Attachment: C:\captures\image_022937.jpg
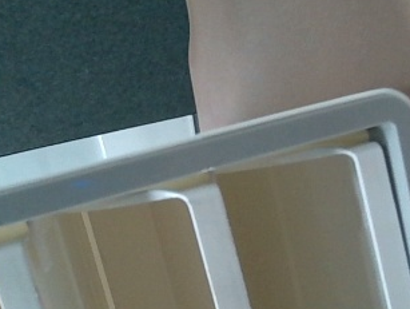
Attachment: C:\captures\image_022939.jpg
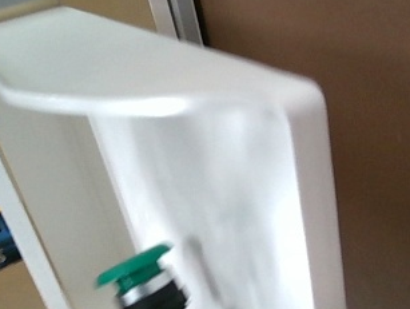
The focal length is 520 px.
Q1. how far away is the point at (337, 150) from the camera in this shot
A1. About 261 millimeters.

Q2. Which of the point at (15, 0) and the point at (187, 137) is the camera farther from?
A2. The point at (15, 0).

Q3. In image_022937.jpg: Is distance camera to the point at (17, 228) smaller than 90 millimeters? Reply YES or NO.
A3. NO.

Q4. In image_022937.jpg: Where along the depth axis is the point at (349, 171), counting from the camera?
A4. About 203 millimeters.

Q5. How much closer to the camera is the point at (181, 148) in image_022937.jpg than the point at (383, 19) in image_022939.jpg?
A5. 29 millimeters.

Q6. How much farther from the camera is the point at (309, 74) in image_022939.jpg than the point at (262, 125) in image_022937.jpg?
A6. 82 millimeters.

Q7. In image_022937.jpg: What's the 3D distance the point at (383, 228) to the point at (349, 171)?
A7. About 26 millimeters.

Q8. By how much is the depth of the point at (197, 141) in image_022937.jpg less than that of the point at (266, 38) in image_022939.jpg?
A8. 114 millimeters.

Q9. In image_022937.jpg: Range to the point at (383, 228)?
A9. About 198 millimeters.

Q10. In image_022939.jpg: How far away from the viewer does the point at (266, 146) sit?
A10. About 145 millimeters.

